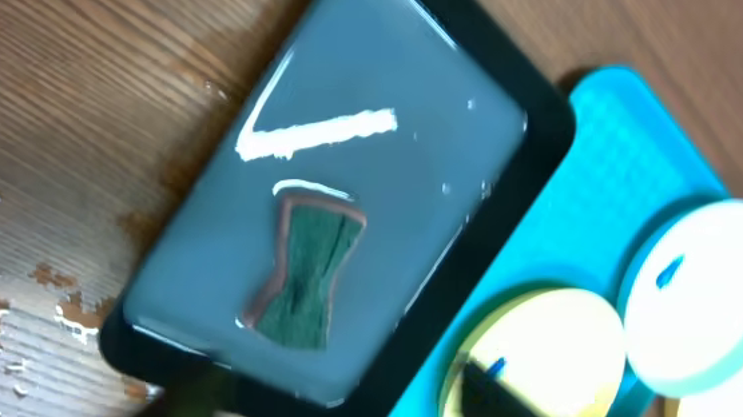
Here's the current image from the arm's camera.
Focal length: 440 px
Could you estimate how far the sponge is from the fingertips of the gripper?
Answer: My estimate: 16.6 cm.
